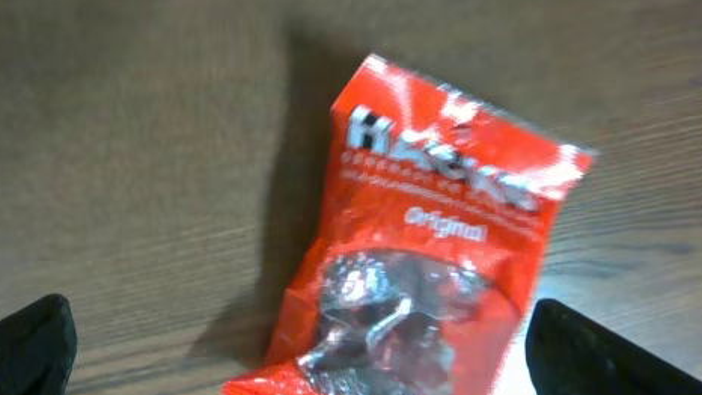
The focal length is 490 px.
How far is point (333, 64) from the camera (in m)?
0.227
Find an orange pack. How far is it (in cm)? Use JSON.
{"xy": [451, 181], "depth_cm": 19.7}
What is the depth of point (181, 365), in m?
0.210
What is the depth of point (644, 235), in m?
0.258
